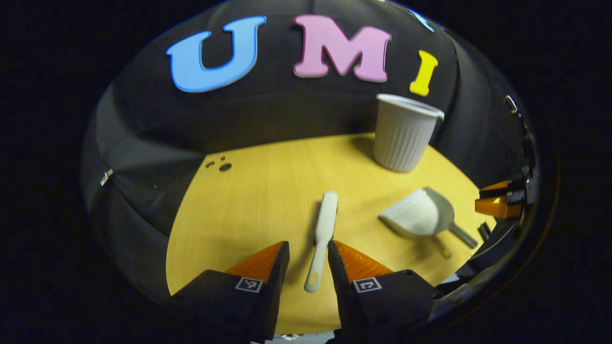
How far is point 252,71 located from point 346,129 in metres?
0.439

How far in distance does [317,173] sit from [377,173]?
20.5 cm

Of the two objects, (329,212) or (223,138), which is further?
(223,138)

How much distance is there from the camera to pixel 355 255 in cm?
11.4

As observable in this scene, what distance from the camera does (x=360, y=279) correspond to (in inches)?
2.84

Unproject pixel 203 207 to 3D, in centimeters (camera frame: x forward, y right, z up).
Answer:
(38.7, -31.6, -10.9)

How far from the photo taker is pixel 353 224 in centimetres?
33.7

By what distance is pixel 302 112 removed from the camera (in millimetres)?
490

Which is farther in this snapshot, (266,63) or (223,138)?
(223,138)

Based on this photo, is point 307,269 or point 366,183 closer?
point 307,269

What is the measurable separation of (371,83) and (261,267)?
0.638 meters

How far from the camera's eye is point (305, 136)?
594 millimetres

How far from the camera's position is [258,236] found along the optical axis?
1.053ft

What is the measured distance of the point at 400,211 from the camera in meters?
0.345

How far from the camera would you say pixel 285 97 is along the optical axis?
1.413 ft

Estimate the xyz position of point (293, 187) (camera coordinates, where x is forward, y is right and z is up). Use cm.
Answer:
(44.6, -3.6, -3.7)

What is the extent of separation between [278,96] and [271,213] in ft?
1.312

